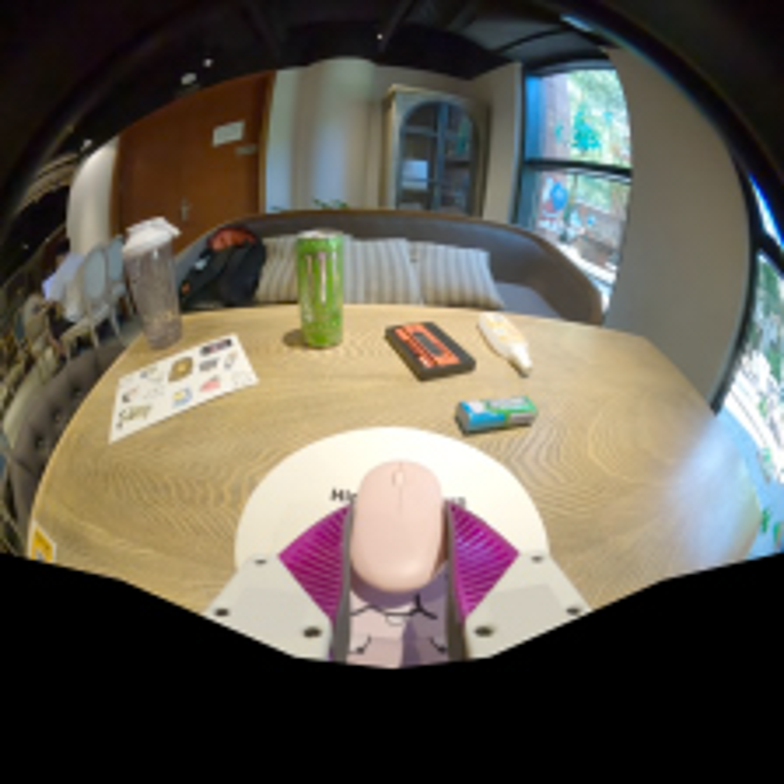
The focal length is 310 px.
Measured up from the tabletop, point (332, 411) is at 0.0 centimeters.
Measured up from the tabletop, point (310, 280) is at 9.6 centimeters.
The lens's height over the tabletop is 20.8 centimeters.
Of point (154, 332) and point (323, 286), point (323, 286) is higher.
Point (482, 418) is 1.7 centimeters above the tabletop.
